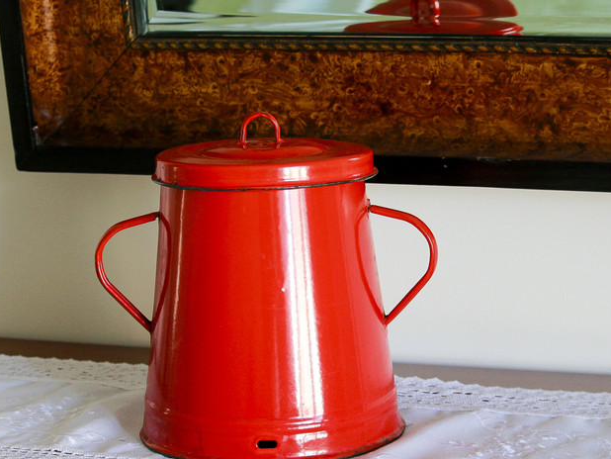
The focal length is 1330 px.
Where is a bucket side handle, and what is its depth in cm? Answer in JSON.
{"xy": [430, 259], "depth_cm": 130.0}
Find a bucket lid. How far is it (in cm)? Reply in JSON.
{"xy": [264, 161], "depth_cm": 121.6}
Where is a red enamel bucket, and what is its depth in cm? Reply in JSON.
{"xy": [268, 304], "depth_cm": 123.3}
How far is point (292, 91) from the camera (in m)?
1.43
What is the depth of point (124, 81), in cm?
146.9
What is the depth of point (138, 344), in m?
1.64
